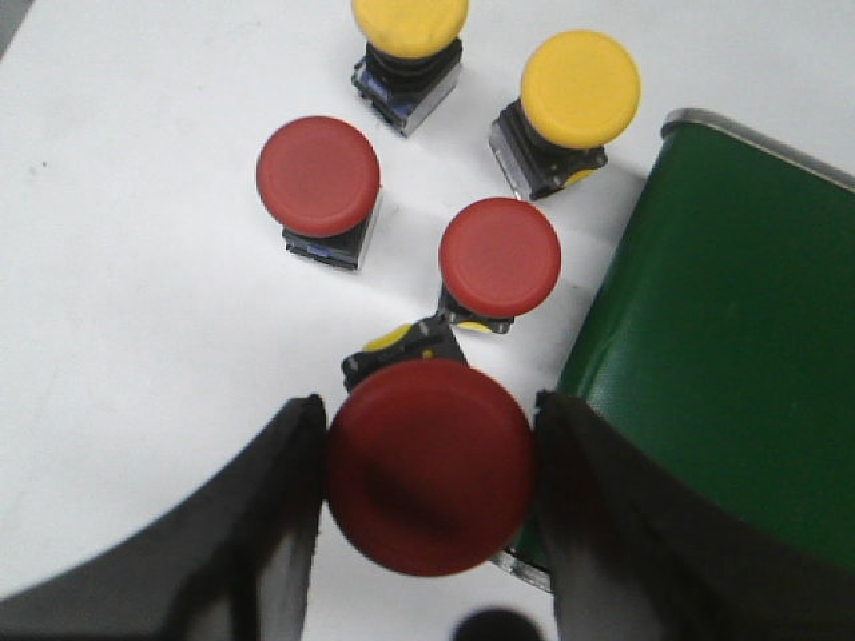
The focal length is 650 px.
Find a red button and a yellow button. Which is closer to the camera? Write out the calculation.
Red button: at (432, 444), depth ≈ 11.2 cm
Yellow button: at (580, 92), depth ≈ 21.1 cm
Depths: 11.2 < 21.1
Closer: red button
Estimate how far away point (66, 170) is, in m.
0.278
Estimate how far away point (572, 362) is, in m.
0.213
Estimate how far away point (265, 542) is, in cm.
8.1
